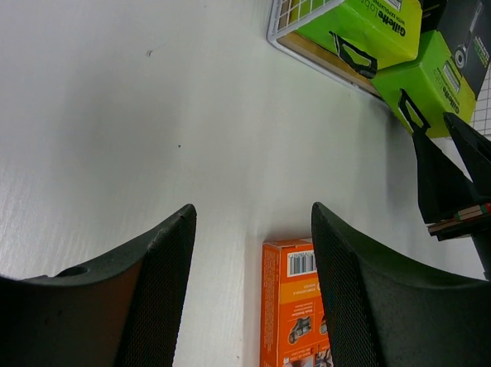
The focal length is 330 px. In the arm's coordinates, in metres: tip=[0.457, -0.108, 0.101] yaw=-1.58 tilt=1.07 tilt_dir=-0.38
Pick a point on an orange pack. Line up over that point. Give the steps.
Orange pack: pixel (294, 338)
Where the gripper would land: (180, 205)
Gap right in the image ≈ 0.084 m
Gap up in the image ≈ -0.102 m
Image right, in the arm's axes = (cos(yaw), sin(yaw)) = (cos(-1.58), sin(-1.58)) = (-0.009, -1.000)
Image up, in the arm's axes = (-sin(yaw), cos(yaw)) = (1.000, -0.009)
Move = gap right × image right + gap up × image up = 0.084 × (-0.009, -1.000) + (-0.102) × (1.000, -0.009) = (-0.103, -0.083) m
Goal = tip + move = (0.457, -0.108) + (-0.103, -0.083) = (0.354, -0.191) m
Length of the move = √((-0.103)² + (-0.083)²) = 0.132 m
Lined up before moving (within 0.02 m)? 0.132 ≥ 0.02, so no
